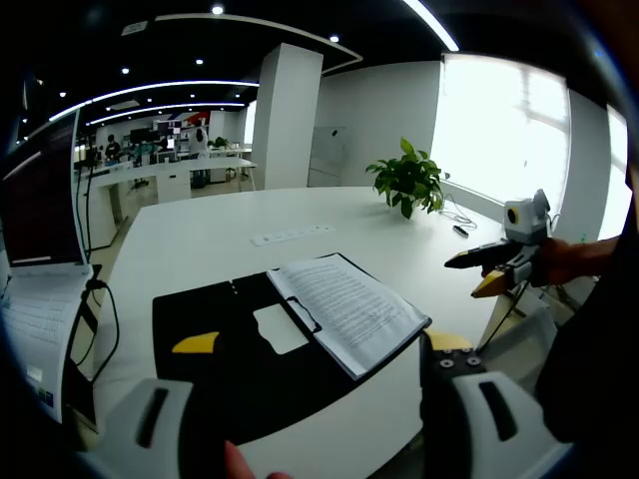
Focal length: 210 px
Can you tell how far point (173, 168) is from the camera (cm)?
193.2
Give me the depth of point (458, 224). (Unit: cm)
108.1
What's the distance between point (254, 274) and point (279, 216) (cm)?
40.0
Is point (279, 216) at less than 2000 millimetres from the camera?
yes
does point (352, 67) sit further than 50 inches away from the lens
yes
